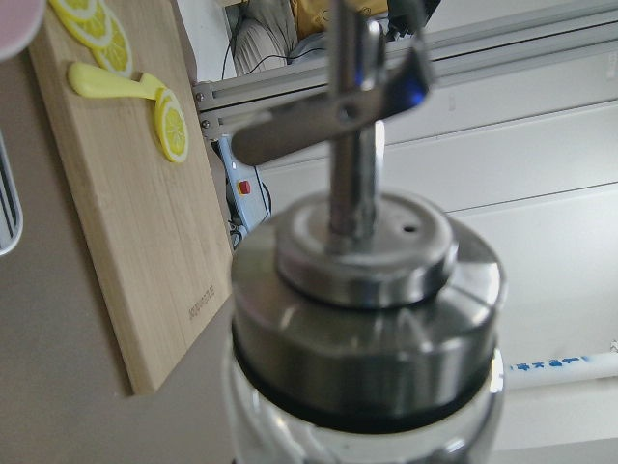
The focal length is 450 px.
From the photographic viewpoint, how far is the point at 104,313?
307 millimetres

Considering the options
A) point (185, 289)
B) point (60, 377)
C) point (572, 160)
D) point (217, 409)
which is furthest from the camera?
point (572, 160)

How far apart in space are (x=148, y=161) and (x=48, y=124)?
3.80 inches

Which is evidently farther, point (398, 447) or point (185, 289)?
point (185, 289)

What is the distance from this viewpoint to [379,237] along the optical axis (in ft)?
0.57

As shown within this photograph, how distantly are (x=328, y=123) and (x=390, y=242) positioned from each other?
5.2 centimetres

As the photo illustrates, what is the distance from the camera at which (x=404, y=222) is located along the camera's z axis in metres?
0.18

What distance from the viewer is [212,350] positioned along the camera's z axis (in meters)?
0.48

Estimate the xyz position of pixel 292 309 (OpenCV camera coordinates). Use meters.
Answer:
(-0.007, 0.029, 0.162)

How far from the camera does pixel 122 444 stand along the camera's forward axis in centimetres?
30.2

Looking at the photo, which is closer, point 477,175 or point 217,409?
point 217,409

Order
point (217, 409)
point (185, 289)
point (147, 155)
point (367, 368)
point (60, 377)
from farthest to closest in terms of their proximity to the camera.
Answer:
point (217, 409), point (185, 289), point (147, 155), point (60, 377), point (367, 368)

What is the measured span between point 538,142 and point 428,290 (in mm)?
2500

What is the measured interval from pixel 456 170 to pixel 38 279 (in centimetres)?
238.3

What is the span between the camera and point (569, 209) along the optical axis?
238.2 cm

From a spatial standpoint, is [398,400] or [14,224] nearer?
[398,400]

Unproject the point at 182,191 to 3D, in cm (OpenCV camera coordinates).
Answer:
(-12.4, -3.7, 43.1)

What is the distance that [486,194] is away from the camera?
7.949 ft

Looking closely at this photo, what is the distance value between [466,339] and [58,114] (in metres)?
0.27

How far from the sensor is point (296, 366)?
157 mm

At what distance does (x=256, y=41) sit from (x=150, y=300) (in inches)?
50.28

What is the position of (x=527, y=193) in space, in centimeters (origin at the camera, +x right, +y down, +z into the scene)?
(116.6, -19.7, 239.3)

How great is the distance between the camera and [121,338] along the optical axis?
31.4 centimetres
